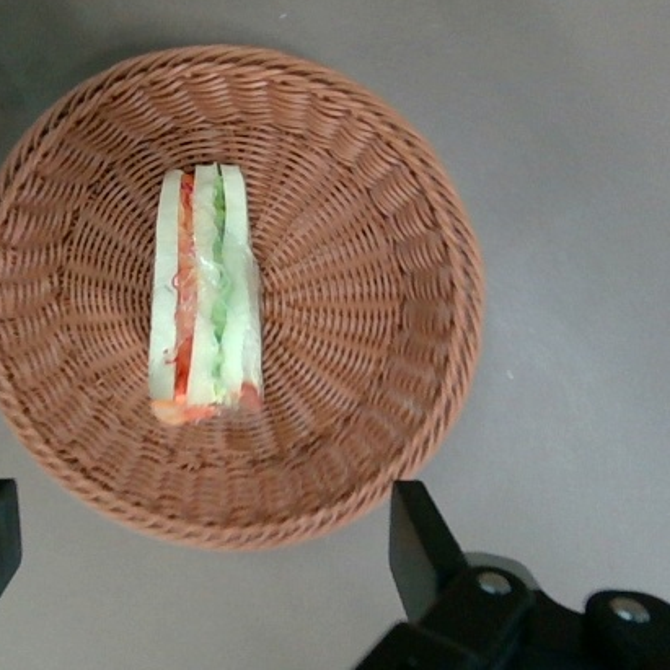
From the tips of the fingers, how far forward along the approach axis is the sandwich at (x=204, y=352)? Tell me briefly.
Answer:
Roughly 14.1 cm ahead of the tips.
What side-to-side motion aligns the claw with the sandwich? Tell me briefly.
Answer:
Something like 1.2 cm to the left.
